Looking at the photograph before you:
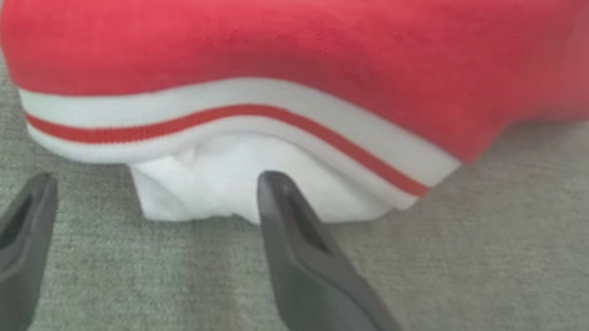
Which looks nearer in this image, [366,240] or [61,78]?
[61,78]

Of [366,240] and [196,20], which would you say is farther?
[366,240]

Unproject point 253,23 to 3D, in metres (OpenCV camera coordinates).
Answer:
(-0.008, -0.027, 0.094)

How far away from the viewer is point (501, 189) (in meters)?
0.188

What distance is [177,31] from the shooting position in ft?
0.289

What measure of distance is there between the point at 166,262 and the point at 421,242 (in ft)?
0.258

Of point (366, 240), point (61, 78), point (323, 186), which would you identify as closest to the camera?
point (61, 78)

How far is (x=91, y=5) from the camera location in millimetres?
83

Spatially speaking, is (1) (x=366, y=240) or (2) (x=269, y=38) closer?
(2) (x=269, y=38)

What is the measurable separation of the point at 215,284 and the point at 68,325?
0.121 feet

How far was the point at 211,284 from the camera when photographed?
12.0 centimetres

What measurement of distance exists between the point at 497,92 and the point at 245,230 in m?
0.068

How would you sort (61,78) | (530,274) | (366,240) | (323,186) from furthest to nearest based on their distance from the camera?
(530,274), (366,240), (323,186), (61,78)

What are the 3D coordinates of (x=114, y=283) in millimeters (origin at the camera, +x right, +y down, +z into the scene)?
(-41, 28, 108)

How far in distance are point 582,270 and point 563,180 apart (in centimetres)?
3.6

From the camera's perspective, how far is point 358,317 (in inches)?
3.01

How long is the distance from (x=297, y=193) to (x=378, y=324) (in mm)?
33

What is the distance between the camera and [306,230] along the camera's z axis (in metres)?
0.096

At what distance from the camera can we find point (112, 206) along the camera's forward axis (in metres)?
0.116

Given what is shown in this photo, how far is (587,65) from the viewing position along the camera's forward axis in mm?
163

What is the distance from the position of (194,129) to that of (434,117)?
0.181 feet

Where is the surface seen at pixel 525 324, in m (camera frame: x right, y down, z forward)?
(0.065, 0.046, 0.163)

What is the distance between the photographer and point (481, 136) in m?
0.135
